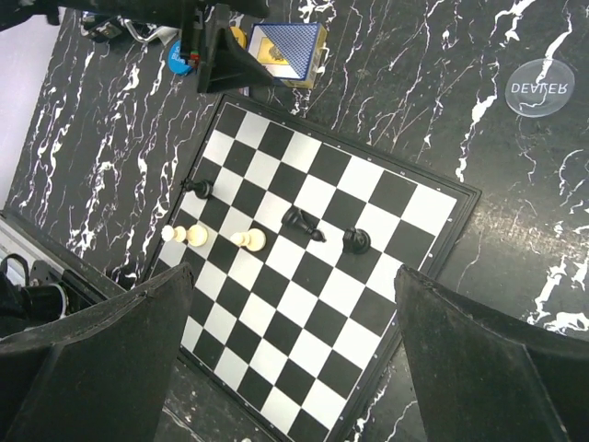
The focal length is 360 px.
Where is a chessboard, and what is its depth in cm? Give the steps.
Position in the image: (291, 326)
Opposite edges: (240, 403), (351, 143)
Apparent span = √((351 − 240)² + (403 − 143)²) = 283 px
Actual span ≈ 30.2 cm
Depth = focal length × actual span / apparent span = 360 × 30.2 / 283 = 38.4 cm
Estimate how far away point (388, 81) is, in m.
0.371
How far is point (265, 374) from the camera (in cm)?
38.4
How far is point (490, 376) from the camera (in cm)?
7.5
